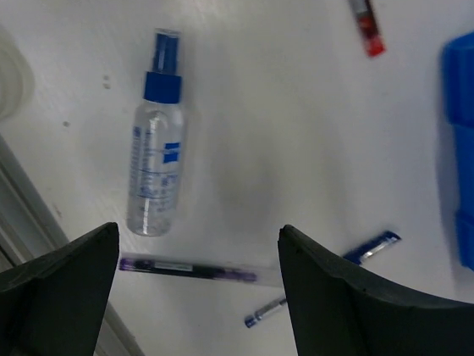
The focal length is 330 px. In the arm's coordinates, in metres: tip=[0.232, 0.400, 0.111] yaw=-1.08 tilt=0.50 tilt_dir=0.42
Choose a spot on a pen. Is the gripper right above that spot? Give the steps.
Pen: at (361, 253)
Spot straight below the gripper: (198, 165)
Error right in the image ≈ 0.133 m
Error up in the image ≈ -0.077 m
Image right, in the arm's axes = (cos(yaw), sin(yaw)) = (cos(-1.08), sin(-1.08)) = (0.471, -0.882)
Image up, in the arm's axes = (-sin(yaw), cos(yaw)) = (0.882, 0.471)
Move = error right × image right + error up × image up = 0.133 × (0.471, -0.882) + (-0.077) × (0.882, 0.471) = (-0.005, -0.154) m
New position = tip + move = (0.232, 0.400) + (-0.005, -0.154) = (0.227, 0.246) m
Length of the move = √((-0.005)² + (-0.154)²) = 0.154 m
Lined up (within 0.02 m)? 0.154 ≥ 0.02, so no
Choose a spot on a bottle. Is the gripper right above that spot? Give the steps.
Bottle: at (158, 125)
Spot straight below the gripper: (198, 165)
Error right in the image ≈ -0.024 m
Error up in the image ≈ 0.033 m
Image right, in the arm's axes = (cos(yaw), sin(yaw)) = (cos(-1.08), sin(-1.08)) = (0.471, -0.882)
Image up, in the arm's axes = (-sin(yaw), cos(yaw)) = (0.882, 0.471)
Move = error right × image right + error up × image up = -0.024 × (0.471, -0.882) + 0.033 × (0.882, 0.471) = (0.018, 0.037) m
New position = tip + move = (0.232, 0.400) + (0.018, 0.037) = (0.250, 0.437) m
Length of the move = √(0.018² + 0.037²) = 0.041 m
Lined up (within 0.02 m)? 0.041 ≥ 0.02, so no
